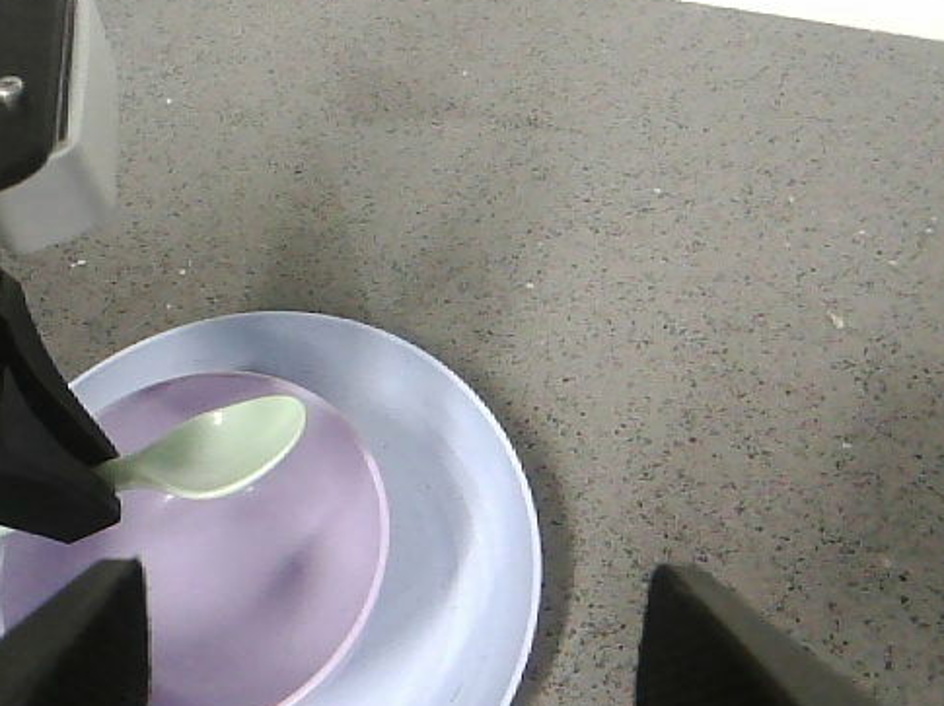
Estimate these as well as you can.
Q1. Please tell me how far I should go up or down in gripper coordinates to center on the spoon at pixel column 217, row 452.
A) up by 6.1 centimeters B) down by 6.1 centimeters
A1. B

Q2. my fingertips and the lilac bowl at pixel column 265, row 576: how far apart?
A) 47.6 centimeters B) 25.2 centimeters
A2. B

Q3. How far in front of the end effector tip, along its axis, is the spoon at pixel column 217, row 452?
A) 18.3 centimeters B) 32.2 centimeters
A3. A

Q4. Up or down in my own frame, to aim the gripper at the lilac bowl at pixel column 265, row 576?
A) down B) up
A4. A

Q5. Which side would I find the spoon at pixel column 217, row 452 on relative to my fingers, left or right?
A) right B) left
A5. B

